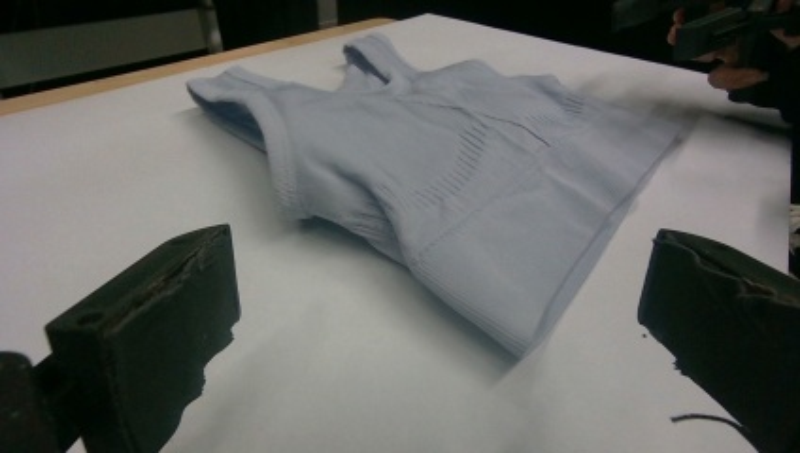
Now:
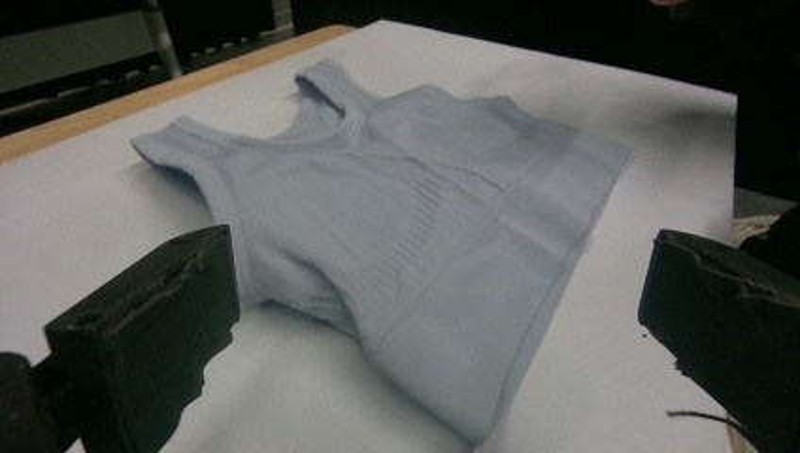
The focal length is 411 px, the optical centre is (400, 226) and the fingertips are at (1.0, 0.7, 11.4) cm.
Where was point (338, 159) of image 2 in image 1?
[386, 103]
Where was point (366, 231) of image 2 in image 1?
[411, 164]
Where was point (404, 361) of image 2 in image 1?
[446, 272]
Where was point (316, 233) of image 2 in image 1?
[362, 158]
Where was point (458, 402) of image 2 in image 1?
[499, 314]
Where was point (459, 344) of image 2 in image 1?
[501, 268]
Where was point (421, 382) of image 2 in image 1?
[462, 292]
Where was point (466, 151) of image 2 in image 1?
[511, 113]
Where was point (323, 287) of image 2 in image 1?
[367, 203]
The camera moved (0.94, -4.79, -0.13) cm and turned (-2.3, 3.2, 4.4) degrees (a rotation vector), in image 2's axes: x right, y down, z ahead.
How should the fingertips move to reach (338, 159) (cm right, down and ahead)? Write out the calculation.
Match in image 1: (386, 103)
Lens distortion: small
With the camera's turn undone = (386, 103) rotated by (2.3, -3.2, -4.4) degrees = (352, 87)
Parallax in y = 87 - 159 = -72 px
Pixels from centre = 87 - 226 = -139 px
Depth = (focal length * move down - pixels from centre * move ahead) / parallax = (411 * (-4.79) - (-139) * (-0.13)) / (-72) = (-1968.69 - 18.07) / (-72) = -1986.76 / (-72) = 27.6 cm
Right of the camera = (x - centre x) * depth / focal length = (338 - 400) * 27.6 / 411 = -4.2 cm
Down from the camera = (y - centre y) * depth / focal length = (159 - 226) * 27.6 / 411 = -4.5 cm
From the fingertips = (right, down, depth) - fingertips = (-4.2, -4.5, 27.6) - (1.0, 0.7, 11.4) = (-5.2, -5.2, 16.2) cm
Between the fingers? no
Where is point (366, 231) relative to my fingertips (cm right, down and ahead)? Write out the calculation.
Match in image 1: (411, 164)
Lens distortion: small
With the camera's turn undone = (411, 164) rotated by (2.3, -3.2, -4.4) degrees = (383, 147)
Parallax in y = 147 - 231 = -84 px
Pixels from centre = 147 - 226 = -79 px
Depth = (focal length * move down - pixels from centre * move ahead) / parallax = (411 * (-4.79) - (-79) * (-0.13)) / (-84) = (-1968.69 - 10.27) / (-84) = -1978.96 / (-84) = 23.6 cm
Right of the camera = (x - centre x) * depth / focal length = (366 - 400) * 23.6 / 411 = -2.0 cm
Down from the camera = (y - centre y) * depth / focal length = (231 - 226) * 23.6 / 411 = 0.3 cm
From the fingertips = (right, down, depth) - fingertips = (-2.0, 0.3, 23.6) - (1.0, 0.7, 11.4) = (-3.0, -0.4, 12.2) cm
Between the fingers? no
